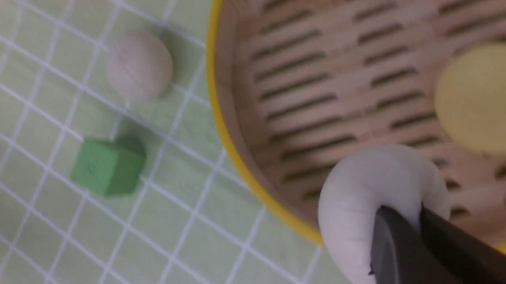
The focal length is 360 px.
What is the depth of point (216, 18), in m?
0.216
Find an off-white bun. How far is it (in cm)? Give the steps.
Position in the image: (139, 59)
Opposite edges: (139, 32), (139, 100)
Span in pixels = 100 − 32 = 68 px
Real span ≈ 5.1 cm
Depth = focal length × real span / span in pixels = 360 × 5.1 / 68 = 27.0 cm
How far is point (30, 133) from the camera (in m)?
0.336
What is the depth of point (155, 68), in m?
0.272
